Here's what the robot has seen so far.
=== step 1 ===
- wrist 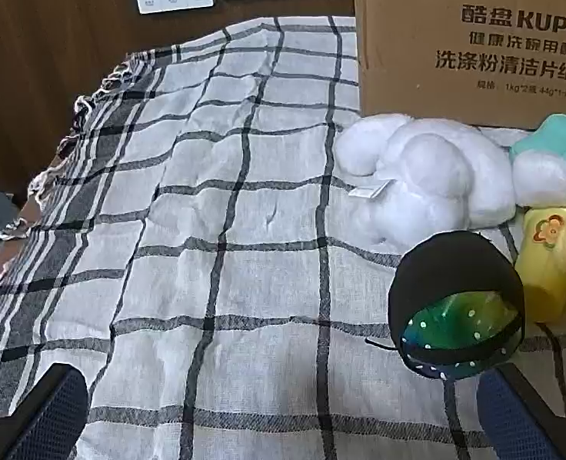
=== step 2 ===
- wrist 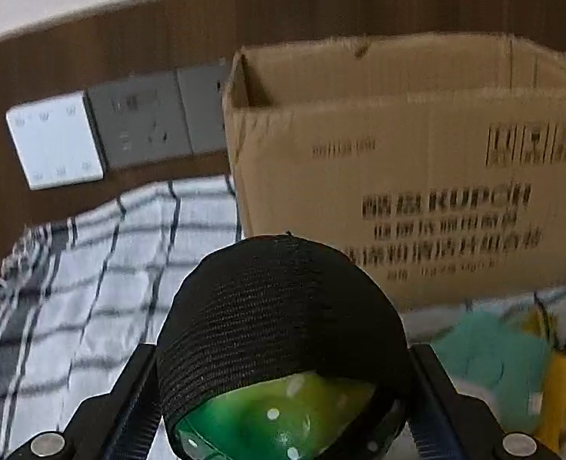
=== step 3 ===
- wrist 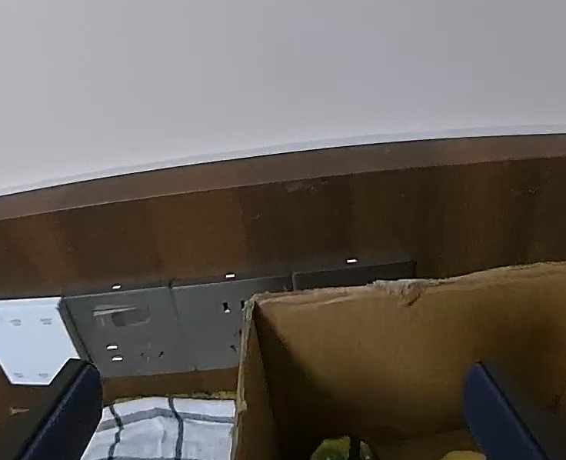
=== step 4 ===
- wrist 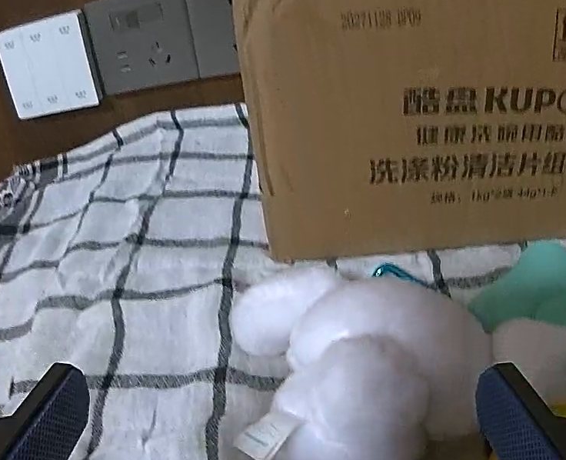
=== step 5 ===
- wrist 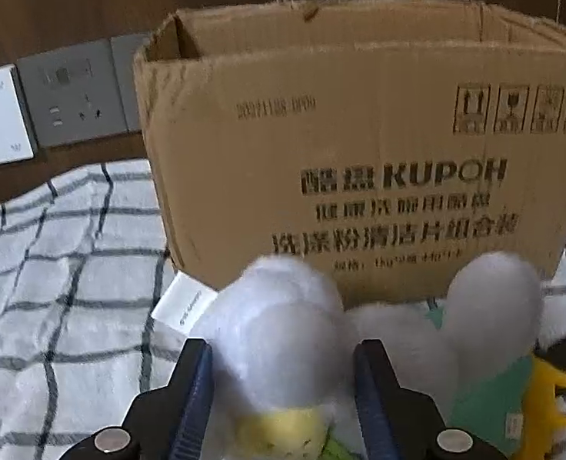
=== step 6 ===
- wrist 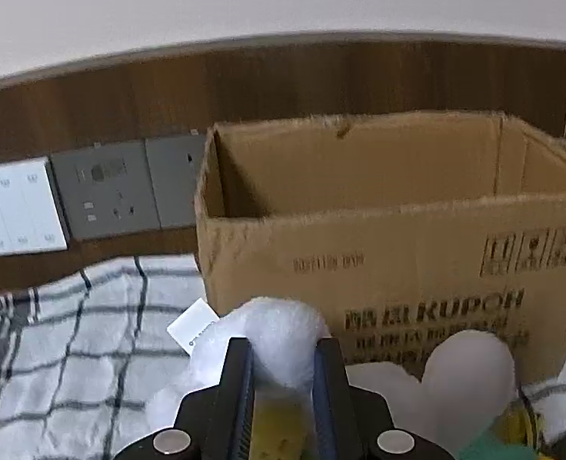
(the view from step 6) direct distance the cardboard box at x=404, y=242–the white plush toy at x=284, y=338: 4.7 in.
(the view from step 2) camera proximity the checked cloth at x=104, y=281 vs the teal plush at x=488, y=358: The teal plush.
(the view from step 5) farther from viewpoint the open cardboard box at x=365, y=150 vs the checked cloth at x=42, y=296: The checked cloth.
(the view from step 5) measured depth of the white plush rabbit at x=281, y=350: 3.8 in.
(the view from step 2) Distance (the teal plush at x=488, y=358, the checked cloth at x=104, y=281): 11.3 in.
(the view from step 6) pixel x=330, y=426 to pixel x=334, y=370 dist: 0.7 in.
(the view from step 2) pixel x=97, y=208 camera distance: 18.3 in.
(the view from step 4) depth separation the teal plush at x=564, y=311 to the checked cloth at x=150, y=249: 4.0 in.
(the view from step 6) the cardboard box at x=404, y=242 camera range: 8.4 in.
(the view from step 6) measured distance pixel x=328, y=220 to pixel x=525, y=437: 7.6 in.
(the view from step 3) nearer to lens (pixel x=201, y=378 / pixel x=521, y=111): Pixel x=521, y=111.
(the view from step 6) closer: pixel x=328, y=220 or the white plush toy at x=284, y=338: The white plush toy at x=284, y=338.
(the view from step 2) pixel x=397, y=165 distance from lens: 9.6 in.
